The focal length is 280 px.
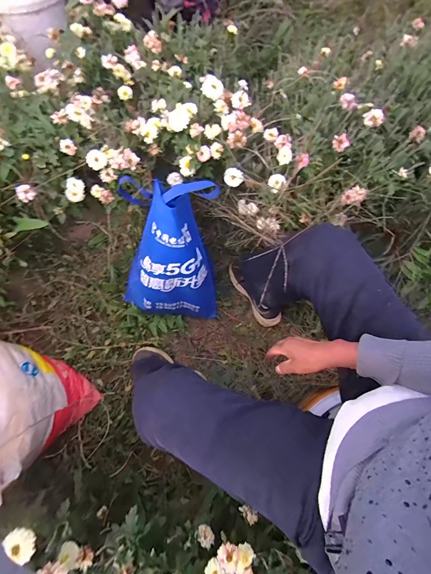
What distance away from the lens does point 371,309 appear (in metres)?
0.485

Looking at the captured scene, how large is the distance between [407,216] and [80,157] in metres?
0.860

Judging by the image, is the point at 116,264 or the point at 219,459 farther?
the point at 116,264

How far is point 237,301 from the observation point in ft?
3.140

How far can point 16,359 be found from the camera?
2.365ft

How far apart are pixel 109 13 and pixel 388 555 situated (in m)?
1.225

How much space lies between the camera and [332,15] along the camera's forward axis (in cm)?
133.7

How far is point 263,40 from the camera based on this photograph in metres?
1.267

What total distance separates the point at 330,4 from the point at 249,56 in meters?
0.610

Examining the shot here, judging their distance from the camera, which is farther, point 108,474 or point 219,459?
point 108,474

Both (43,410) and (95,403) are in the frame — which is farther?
(95,403)

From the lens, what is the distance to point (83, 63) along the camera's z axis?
815 millimetres

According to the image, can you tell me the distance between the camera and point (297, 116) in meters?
0.617

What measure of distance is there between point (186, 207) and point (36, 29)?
0.864 metres

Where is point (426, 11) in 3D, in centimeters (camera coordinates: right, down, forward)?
(85.1, -111.1, 109.5)

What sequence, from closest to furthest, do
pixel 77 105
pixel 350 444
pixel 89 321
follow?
1. pixel 350 444
2. pixel 77 105
3. pixel 89 321

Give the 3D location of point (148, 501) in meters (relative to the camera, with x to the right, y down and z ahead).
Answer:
(-0.182, 0.588, 0.795)

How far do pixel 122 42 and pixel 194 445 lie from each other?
1.096 m

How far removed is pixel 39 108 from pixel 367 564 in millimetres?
969

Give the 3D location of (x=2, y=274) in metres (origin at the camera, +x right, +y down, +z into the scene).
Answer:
(-0.605, -0.037, 0.811)

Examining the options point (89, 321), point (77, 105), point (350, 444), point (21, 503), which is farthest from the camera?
point (89, 321)

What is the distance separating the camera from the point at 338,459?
0.404 meters

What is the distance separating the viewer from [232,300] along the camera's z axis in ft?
3.121
